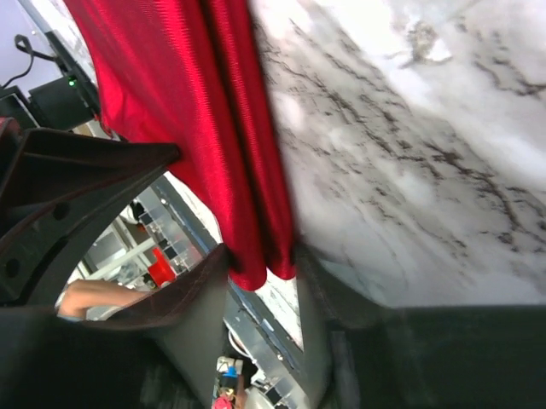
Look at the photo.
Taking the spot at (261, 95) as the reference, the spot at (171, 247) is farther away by 751 mm.
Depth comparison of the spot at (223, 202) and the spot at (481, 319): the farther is the spot at (223, 202).
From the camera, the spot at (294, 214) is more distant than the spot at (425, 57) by 80 mm.
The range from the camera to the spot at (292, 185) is 124 mm.
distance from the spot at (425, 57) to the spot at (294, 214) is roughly 87 mm
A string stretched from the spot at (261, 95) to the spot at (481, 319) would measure 85 mm.
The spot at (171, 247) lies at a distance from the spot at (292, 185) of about 786 mm.
